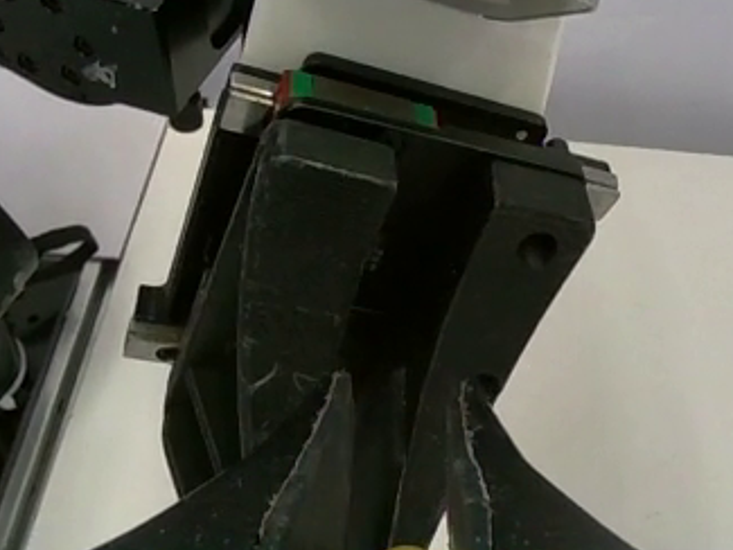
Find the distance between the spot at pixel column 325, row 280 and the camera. 15.4 centimeters
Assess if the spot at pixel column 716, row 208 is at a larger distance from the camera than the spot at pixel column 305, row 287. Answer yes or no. yes
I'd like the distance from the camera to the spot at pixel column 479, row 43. 15.8 centimeters
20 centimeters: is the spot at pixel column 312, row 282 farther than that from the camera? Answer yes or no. no
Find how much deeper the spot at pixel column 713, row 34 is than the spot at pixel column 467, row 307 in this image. 51.7 centimeters
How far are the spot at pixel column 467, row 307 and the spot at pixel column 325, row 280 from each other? 2.7 centimeters
